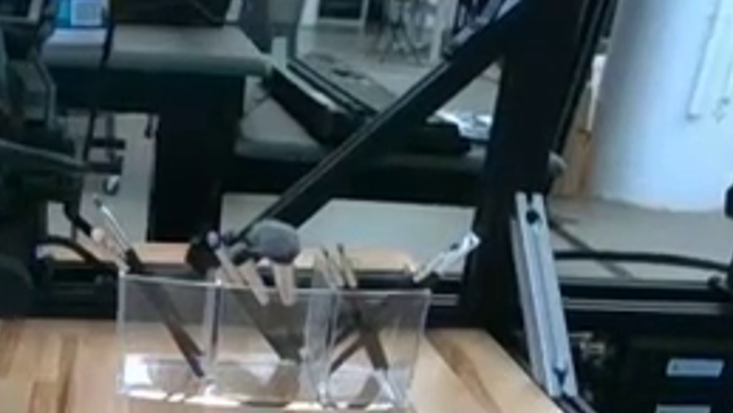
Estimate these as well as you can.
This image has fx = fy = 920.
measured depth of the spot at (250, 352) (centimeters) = 54.9
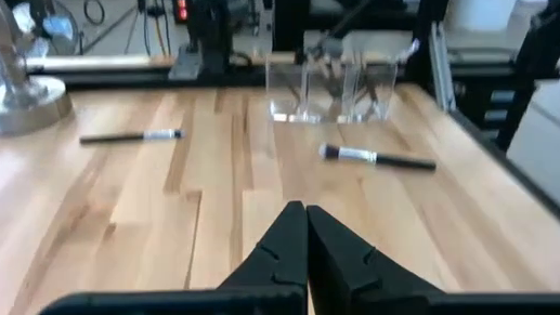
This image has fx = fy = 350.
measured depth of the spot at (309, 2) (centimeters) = 86.8
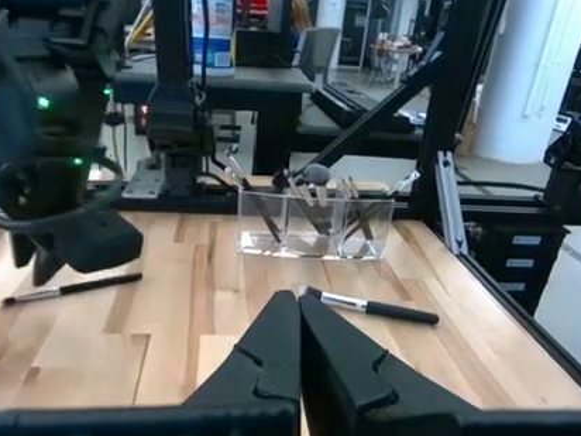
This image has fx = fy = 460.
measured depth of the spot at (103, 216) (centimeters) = 35.5
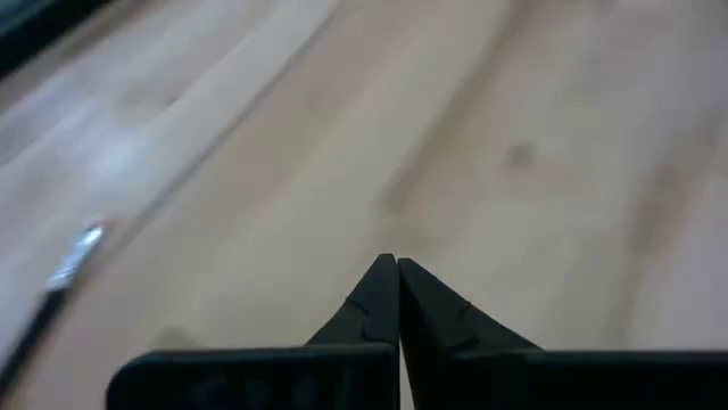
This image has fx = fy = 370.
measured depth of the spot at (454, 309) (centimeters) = 7.3
